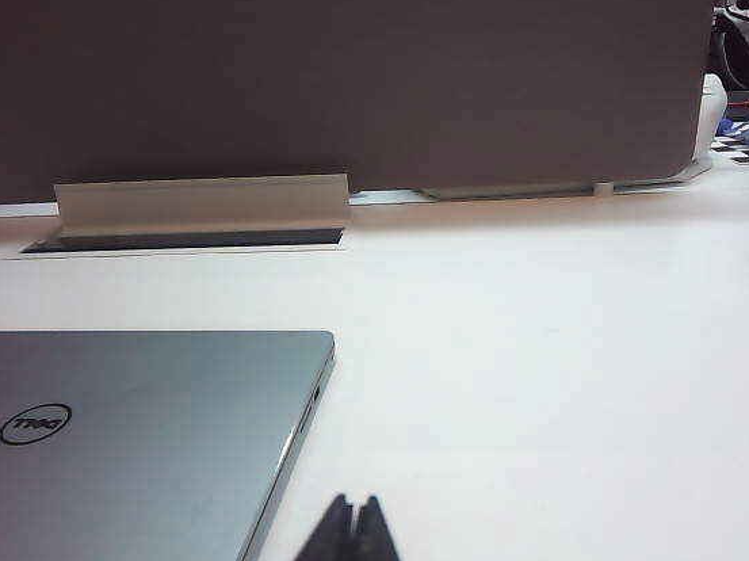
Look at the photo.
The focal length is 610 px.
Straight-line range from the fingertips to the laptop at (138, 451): 0.299 meters.
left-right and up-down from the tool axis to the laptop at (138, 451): Left 0.151 meters, down 0.183 meters.
